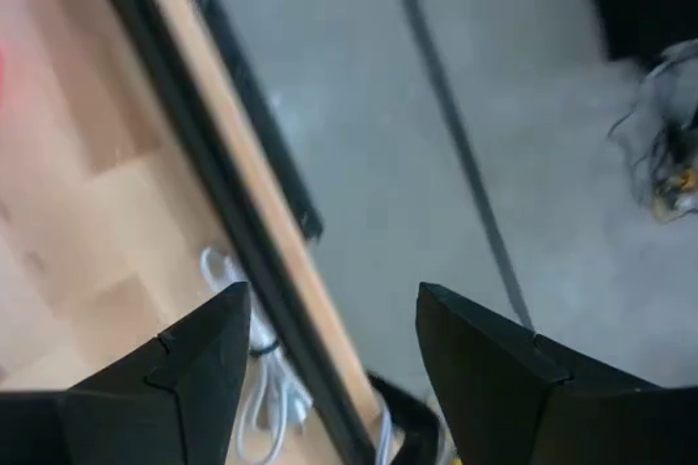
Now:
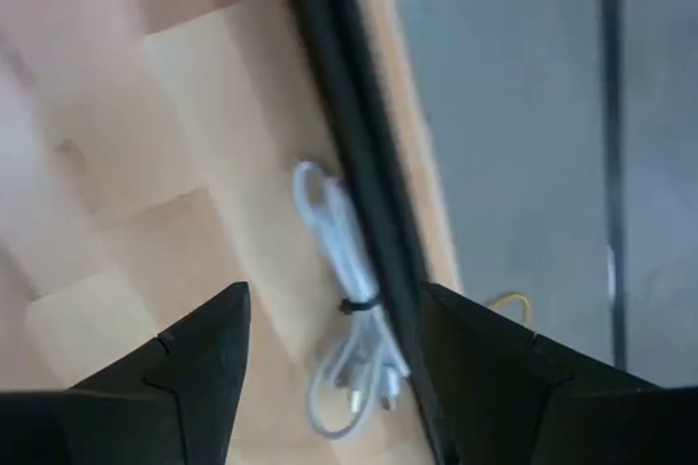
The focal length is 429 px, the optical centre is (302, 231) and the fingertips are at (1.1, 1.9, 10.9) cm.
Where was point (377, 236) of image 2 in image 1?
[268, 298]
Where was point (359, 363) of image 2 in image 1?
[273, 401]
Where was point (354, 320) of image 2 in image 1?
[261, 365]
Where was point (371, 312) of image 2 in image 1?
[273, 355]
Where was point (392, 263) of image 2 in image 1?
[285, 317]
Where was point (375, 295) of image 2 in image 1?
[274, 340]
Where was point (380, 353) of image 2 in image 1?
[286, 386]
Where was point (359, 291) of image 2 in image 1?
[260, 338]
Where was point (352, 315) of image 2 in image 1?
[260, 359]
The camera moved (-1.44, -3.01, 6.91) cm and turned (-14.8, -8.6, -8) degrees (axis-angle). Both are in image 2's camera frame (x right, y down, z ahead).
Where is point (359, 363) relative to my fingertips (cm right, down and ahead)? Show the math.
Same point in image 1: (273, 401)
Lens distortion: small
Corrected for the turn = (273, 401) rotated by (14.8, 8.6, 8) degrees = (323, 281)
Disparity in y = 281 − 363 = -82 px
Pixels from centre = 281 − 231 = 50 px
Depth = (focal length × move down − pixels from centre × move ahead) / disparity = (429 × (-3.01) − 50 × 6.91) / (-82) = (-1291.29 − 345.5) / (-82) = -1636.79 / (-82) = 20.0 cm
Right of the camera = (x − centre x) × depth / focal length = (359 − 302) × 20.0 / 429 = 2.7 cm
Down from the camera = (y − centre y) × depth / focal length = (363 − 231) × 20.0 / 429 = 6.2 cm
From the fingertips = (right, down, depth) − fingertips = (2.7, 6.2, 20.0) − (1.1, 1.9, 10.9) = (1.6, 4.3, 9.1) cm
Is that point where the fingertips would close? no
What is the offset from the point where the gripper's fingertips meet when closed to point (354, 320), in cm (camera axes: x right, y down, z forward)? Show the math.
Same point in image 1: (261, 365)
Lens distortion: small
Corrected for the turn = (261, 365) rotated by (14.8, 8.6, 8) degrees = (316, 248)
Disparity in y = 248 − 320 = -72 px
Pixels from centre = 248 − 231 = 17 px
Depth = (focal length × move down − pixels from centre × move ahead) / disparity = (429 × (-3.01) − 17 × 6.91) / (-72) = (-1291.29 − 117.47) / (-72) = -1408.76 / (-72) = 19.6 cm
Right of the camera = (x − centre x) × depth / focal length = (354 − 302) × 19.6 / 429 = 2.4 cm
Down from the camera = (y − centre y) × depth / focal length = (320 − 231) × 19.6 / 429 = 4.1 cm
From the fingertips = (right, down, depth) − fingertips = (2.4, 4.1, 19.6) − (1.1, 1.9, 10.9) = (1.3, 2.2, 8.7) cm
Is that point where the fingertips would close? no
